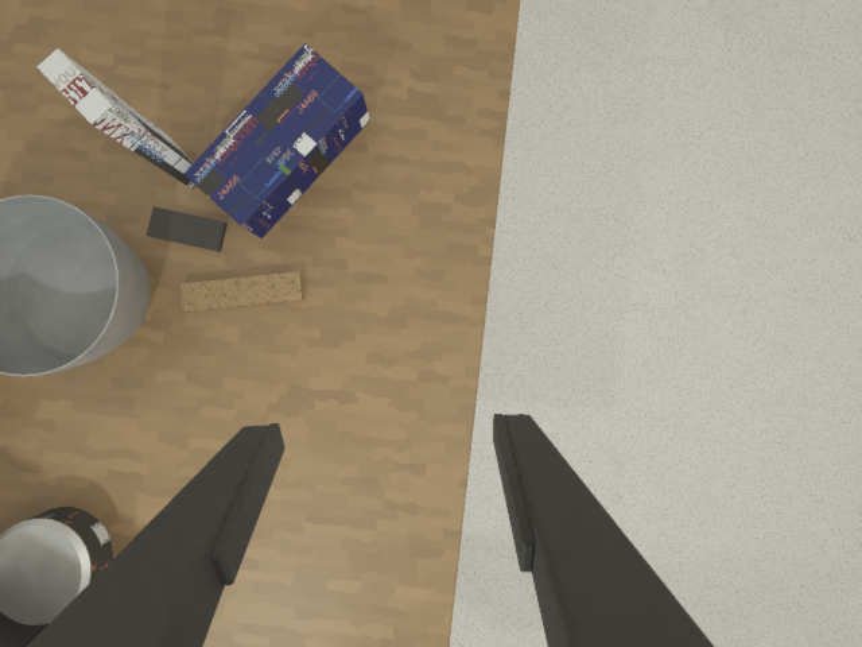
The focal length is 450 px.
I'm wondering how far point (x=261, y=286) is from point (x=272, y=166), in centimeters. 10.3
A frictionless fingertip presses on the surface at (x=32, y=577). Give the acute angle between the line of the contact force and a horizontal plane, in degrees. 90
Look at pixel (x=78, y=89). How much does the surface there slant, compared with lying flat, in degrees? 0
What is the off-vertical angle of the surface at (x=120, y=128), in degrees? 0
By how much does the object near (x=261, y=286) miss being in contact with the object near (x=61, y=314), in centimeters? 2.7
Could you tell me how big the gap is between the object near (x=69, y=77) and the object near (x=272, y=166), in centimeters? 1.2
